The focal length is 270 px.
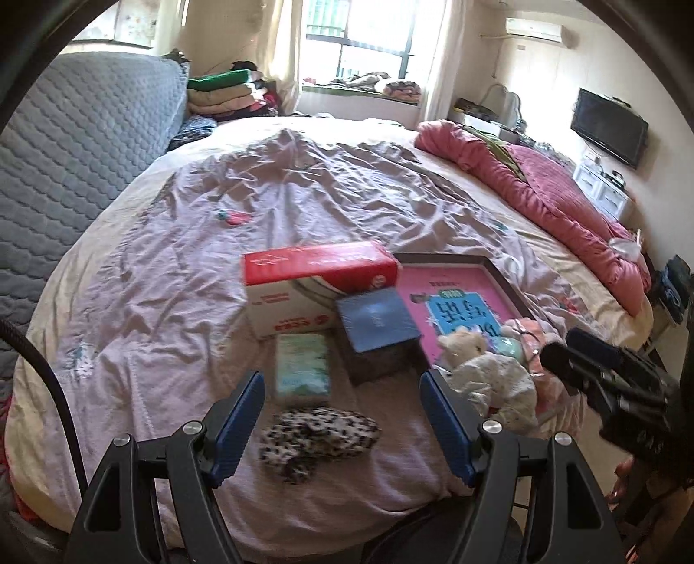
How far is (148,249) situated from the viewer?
370 mm

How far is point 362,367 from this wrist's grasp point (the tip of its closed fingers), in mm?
137

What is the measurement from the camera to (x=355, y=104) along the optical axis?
2.35m

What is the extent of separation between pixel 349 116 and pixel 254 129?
1.87 meters

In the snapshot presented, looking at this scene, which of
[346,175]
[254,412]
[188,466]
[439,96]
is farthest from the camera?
[439,96]

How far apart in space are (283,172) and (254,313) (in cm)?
49.1

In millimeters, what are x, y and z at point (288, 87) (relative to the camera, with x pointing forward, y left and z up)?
(1829, 516, 1995)

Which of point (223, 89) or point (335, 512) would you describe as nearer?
point (335, 512)

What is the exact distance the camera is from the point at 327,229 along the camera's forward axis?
19.09 inches

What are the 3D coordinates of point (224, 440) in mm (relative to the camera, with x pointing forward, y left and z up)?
(71, 38, -44)

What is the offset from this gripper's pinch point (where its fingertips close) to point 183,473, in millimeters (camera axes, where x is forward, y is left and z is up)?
(-78, 44, -12)

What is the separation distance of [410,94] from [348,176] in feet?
9.02

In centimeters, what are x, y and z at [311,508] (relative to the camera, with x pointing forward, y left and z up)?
(17.9, 2.9, -17.8)

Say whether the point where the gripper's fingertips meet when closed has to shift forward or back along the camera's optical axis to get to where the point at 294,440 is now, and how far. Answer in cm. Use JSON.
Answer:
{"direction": "forward", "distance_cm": 6.9}

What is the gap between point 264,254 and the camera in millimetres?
291

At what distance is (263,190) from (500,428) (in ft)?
2.07

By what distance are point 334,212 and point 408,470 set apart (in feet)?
1.56

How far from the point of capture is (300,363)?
256mm

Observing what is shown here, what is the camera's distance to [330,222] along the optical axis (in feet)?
1.65

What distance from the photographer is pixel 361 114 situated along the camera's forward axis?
243.5 centimetres

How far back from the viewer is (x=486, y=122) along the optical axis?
208.2cm

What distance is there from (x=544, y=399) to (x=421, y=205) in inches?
19.65

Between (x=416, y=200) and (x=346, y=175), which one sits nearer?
(x=416, y=200)

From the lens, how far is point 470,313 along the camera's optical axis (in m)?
0.37

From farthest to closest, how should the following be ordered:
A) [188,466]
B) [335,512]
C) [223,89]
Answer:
1. [223,89]
2. [335,512]
3. [188,466]

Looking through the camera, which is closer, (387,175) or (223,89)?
(387,175)

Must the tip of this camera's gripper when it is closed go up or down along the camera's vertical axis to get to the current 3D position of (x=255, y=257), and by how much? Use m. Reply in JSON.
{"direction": "up", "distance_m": 0.086}
